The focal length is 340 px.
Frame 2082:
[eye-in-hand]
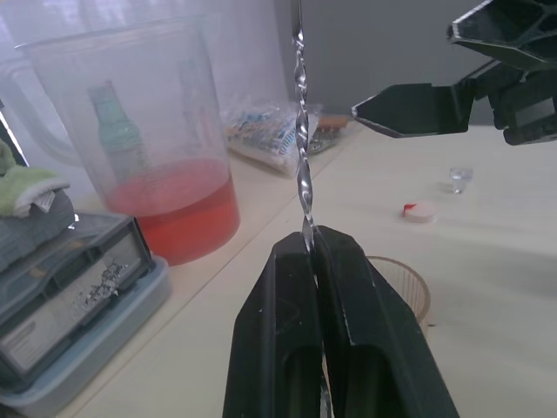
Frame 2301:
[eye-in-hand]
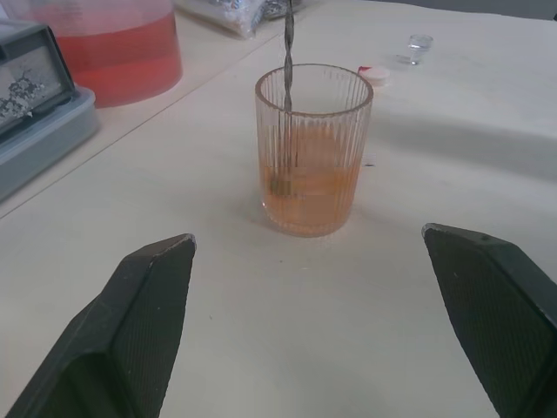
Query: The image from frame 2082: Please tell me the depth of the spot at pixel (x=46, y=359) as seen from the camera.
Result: 10.7 inches
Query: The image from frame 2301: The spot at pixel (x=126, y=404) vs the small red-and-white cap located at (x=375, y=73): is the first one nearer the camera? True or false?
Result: true
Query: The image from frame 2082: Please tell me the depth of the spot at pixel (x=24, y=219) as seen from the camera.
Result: 11.6 inches
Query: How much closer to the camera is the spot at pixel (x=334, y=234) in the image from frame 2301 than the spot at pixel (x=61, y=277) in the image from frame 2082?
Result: 2.0 inches
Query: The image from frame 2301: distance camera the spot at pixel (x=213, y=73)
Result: 17.1 inches
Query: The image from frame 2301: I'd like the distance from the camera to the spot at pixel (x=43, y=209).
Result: 10.3 inches
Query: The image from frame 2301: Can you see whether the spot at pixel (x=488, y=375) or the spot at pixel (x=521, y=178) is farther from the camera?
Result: the spot at pixel (x=521, y=178)
